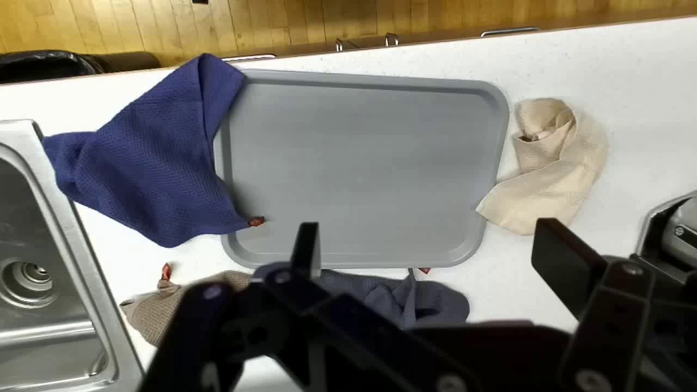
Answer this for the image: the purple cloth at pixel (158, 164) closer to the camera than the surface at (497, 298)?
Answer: yes
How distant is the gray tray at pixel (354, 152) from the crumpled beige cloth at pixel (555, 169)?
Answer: about 290mm
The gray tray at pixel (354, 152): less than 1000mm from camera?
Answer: yes
